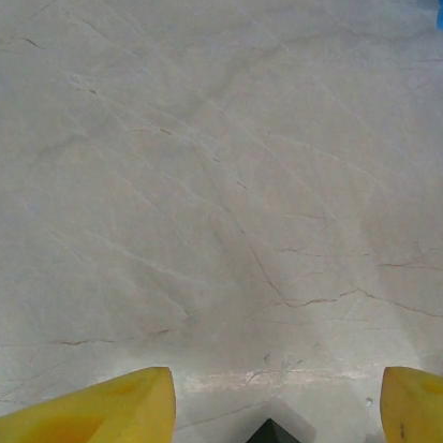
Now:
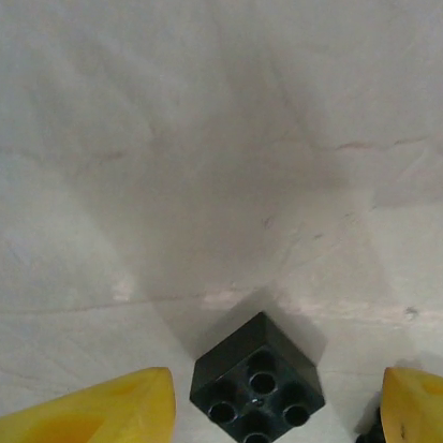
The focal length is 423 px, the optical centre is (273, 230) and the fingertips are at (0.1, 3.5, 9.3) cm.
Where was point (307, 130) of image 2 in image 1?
[284, 297]
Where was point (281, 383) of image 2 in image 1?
out of view
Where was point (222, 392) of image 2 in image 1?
out of view
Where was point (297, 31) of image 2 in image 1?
[271, 242]
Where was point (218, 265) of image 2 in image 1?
[236, 392]
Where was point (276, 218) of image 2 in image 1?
[271, 354]
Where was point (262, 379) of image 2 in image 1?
out of view
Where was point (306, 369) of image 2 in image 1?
out of view
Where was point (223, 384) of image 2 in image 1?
out of view
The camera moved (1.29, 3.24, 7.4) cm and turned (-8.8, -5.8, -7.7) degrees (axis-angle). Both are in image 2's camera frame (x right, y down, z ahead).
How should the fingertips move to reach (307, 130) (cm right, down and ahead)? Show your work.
Same point in image 1: (284, 297)
Lens distortion: small
With the camera's turn undone = (284, 297) rotated by (8.8, 5.8, 7.7) degrees = (322, 236)
Disparity in y = 236 - 130 = 106 px
Pixels from centre = 236 - 230 = 6 px
Depth = (focal length · move down - pixels from centre · move ahead) / disparity = (423 · 3.24 - 6 · 7.4) / 106 = (1370.52 - 44.4) / 106 = 1326.12 / 106 = 12.5 cm
Right of the camera = (x - centre x) · depth / focal length = (307 - 273) · 12.5 / 423 = 1.0 cm
Down from the camera = (y - centre y) · depth / focal length = (130 - 230) · 12.5 / 423 = -3.0 cm
From the fingertips = (right, down, depth) - fingertips = (1.0, -3.0, 12.5) - (0.1, 3.5, 9.3) = (0.9, -6.5, 3.2) cm
Between the fingers? no
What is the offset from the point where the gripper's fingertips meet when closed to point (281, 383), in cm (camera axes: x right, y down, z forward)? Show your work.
Same point in image 1: out of view, so can't triangulate
Depth ≈ 13.1 cm
Right of the camera = (x - centre x) · depth / focal length = (281 - 273) · 13.1 / 423 = 0.2 cm
Down from the camera = (y - centre y) · depth / focal length = (383 - 230) · 13.1 / 423 = 4.7 cm
From the fingertips = (right, down, depth) - fingertips = (0.2, 4.7, 13.1) - (0.1, 3.5, 9.3) = (0.1, 1.2, 3.8) cm
Between the fingers? no
